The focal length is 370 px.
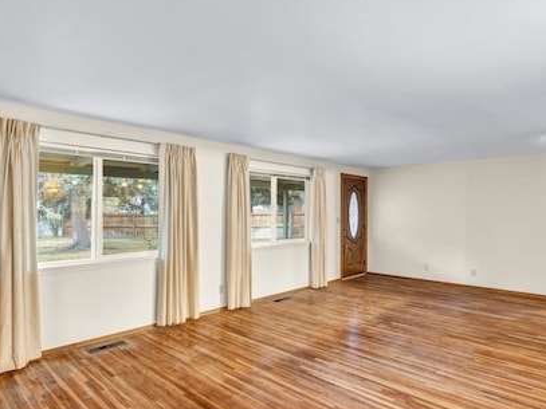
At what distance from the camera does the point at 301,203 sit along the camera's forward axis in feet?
21.5

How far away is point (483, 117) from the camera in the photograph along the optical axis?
3801mm

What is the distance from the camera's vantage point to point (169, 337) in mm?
3884

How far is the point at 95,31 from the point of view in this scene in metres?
1.88

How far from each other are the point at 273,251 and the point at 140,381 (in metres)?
3.31

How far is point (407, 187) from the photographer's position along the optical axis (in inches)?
296

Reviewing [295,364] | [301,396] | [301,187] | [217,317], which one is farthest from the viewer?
[301,187]

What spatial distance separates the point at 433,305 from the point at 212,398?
404 centimetres

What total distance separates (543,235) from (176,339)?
5.78 metres

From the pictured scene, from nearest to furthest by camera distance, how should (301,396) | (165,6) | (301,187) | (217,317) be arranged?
(165,6) → (301,396) → (217,317) → (301,187)

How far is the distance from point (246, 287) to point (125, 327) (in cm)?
178

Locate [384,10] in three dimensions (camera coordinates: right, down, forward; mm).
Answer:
(509, -899, 1759)

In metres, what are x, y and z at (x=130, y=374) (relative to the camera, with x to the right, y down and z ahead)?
(-1.20, 1.43, 2.96)

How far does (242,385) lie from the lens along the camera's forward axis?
2.84 meters

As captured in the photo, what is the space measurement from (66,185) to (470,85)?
3711 millimetres

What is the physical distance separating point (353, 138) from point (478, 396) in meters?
3.06

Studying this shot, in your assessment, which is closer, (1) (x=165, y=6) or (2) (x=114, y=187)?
(1) (x=165, y=6)

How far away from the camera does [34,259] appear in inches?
126

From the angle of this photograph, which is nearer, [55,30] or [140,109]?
[55,30]

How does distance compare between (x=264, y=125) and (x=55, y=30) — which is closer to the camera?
(x=55, y=30)

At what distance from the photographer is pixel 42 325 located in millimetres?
3321

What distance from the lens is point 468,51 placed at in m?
2.23

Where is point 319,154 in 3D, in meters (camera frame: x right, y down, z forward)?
(0.74, -0.79, 6.01)
